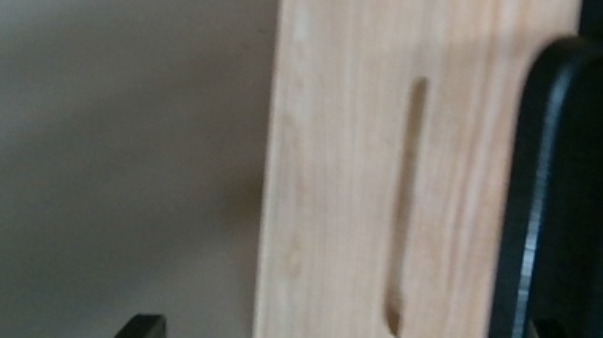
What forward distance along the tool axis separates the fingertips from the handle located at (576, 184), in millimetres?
Around 12 mm

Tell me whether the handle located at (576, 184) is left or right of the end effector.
Right

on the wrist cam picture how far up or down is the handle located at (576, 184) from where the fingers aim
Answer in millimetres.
Up: 27 mm

